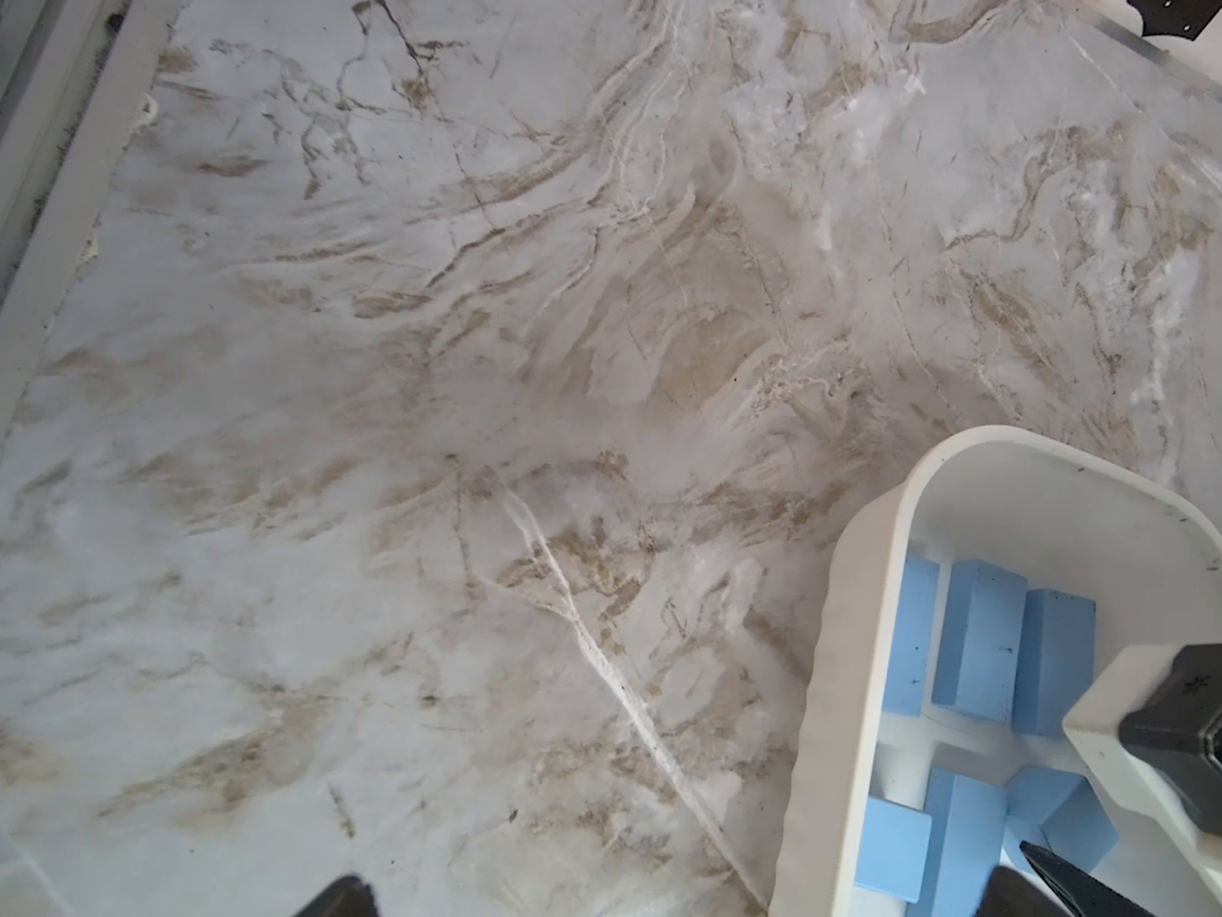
Looking at the blue block at pixel (981, 625), how wide is it? A rough figure will do.
approx. 0.03 metres

What length does the blue block at pixel (981, 625) have? A rough figure will do.
approx. 0.06 metres

